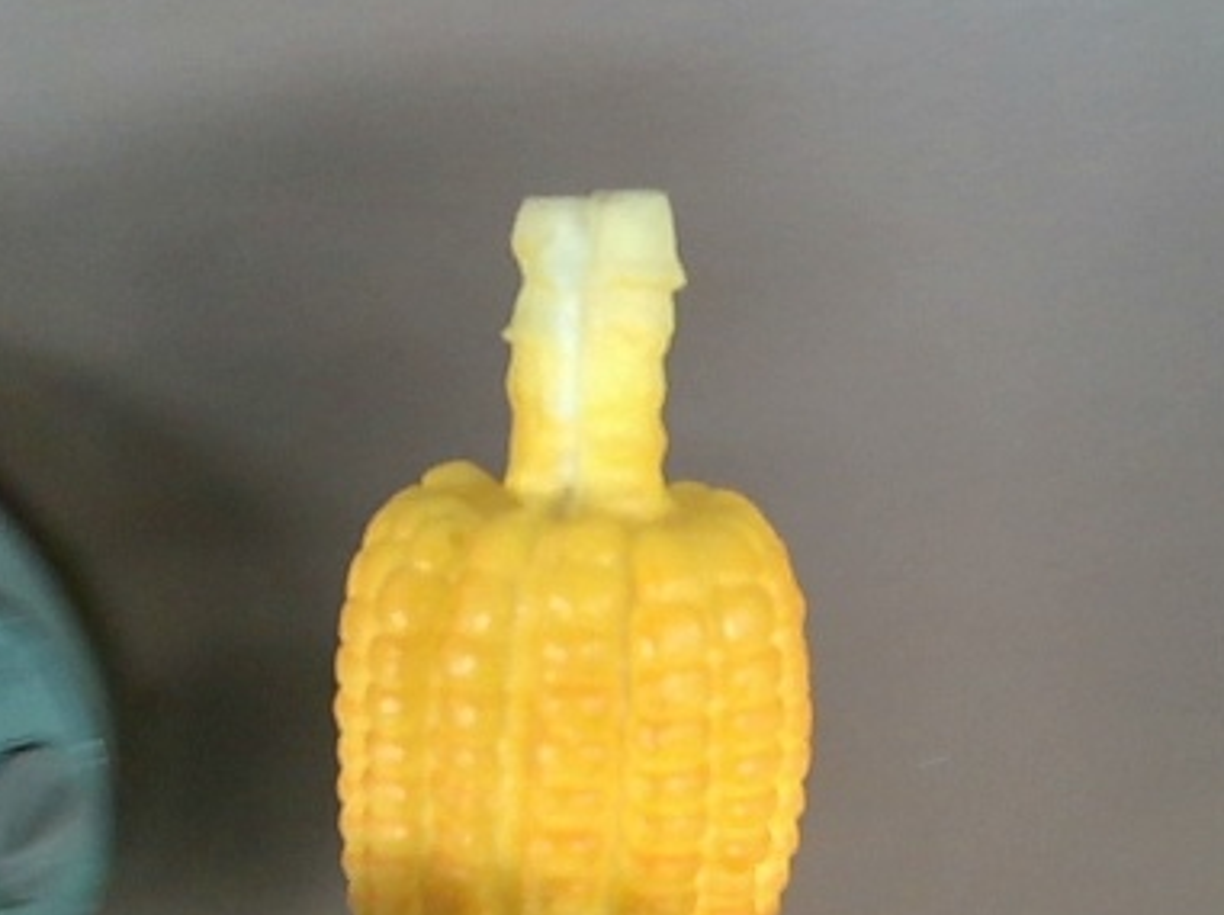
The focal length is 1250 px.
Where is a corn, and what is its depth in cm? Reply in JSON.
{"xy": [570, 634], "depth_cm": 11.2}
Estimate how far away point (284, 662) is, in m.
0.393
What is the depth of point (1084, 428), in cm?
35.2
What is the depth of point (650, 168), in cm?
33.0
